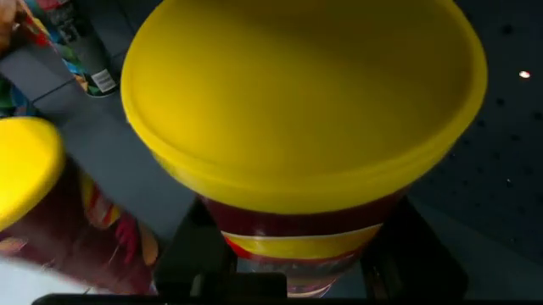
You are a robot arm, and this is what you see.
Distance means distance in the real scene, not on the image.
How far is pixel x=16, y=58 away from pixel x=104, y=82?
292 millimetres

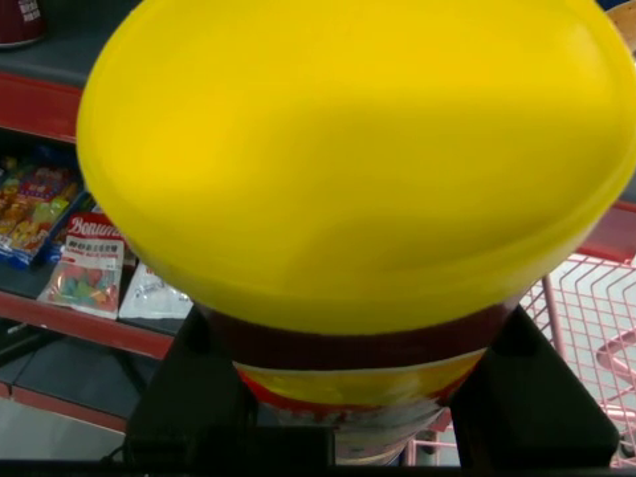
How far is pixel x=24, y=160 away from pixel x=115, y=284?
344 millimetres

